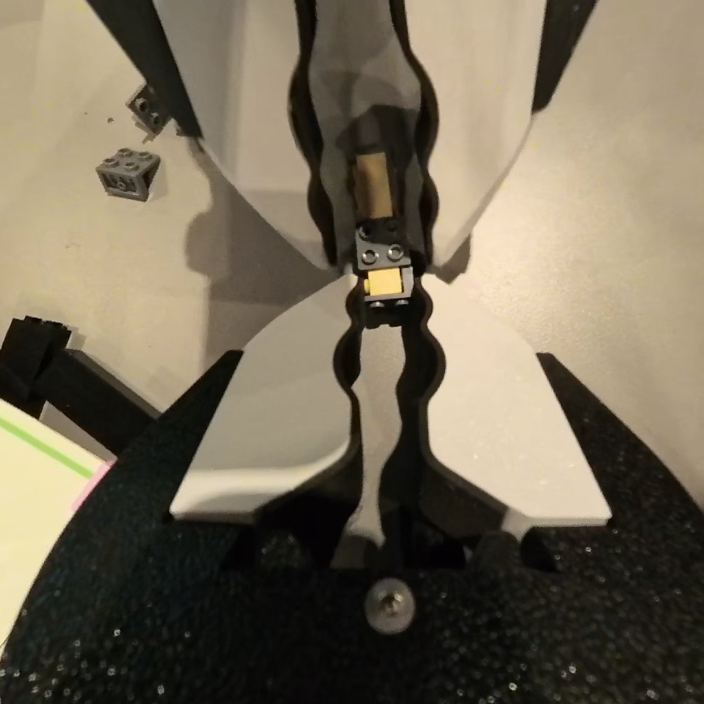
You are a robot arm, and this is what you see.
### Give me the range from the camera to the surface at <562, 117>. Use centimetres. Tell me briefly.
The distance between the lens and the surface at <562, 117> is 14.4 centimetres.

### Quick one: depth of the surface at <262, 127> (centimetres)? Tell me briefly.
The surface at <262, 127> has a depth from the camera of 9.3 centimetres.

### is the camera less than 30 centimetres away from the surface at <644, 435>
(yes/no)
yes

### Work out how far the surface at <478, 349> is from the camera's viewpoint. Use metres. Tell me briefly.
Measured from the camera, the surface at <478, 349> is 0.095 metres away.

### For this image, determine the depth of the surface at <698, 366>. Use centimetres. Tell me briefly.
The surface at <698, 366> appears at a camera distance of 12.9 centimetres.

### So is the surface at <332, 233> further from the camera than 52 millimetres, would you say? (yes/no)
yes

